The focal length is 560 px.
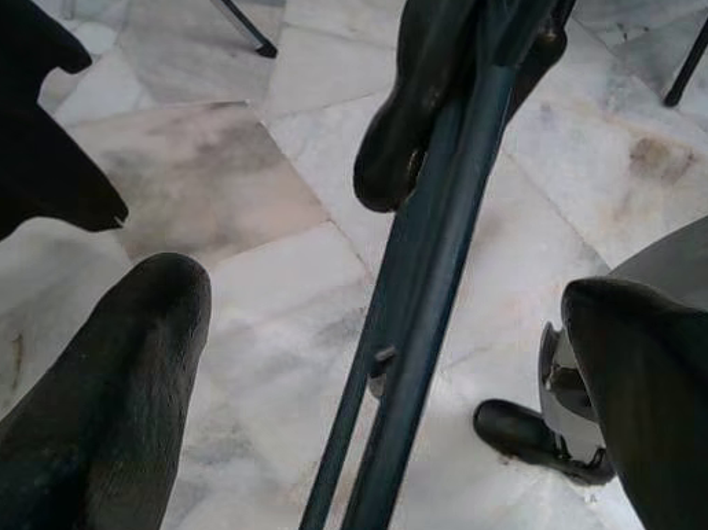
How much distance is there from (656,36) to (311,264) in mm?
794

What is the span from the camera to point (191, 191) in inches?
35.79

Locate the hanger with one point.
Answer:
(433,290)

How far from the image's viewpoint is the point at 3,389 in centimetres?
79.7

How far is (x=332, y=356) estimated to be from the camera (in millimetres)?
794

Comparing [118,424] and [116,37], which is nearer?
[118,424]

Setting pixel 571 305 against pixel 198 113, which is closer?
pixel 571 305

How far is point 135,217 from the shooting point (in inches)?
35.15

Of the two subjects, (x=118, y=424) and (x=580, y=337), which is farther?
(x=580, y=337)

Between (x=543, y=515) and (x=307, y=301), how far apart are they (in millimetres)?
425

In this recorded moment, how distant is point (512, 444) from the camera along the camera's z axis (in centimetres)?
70.9

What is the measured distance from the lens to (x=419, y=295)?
8.4 centimetres

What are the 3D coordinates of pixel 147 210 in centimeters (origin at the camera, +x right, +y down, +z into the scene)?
(-33.7, -8.8, 89.7)

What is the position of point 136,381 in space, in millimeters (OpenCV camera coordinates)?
(-26, 14, 66)

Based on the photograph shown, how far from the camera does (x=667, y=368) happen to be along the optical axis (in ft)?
0.234

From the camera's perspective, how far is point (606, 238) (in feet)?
2.849

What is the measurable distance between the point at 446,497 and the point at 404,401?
70.0cm

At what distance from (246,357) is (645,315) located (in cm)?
75.3
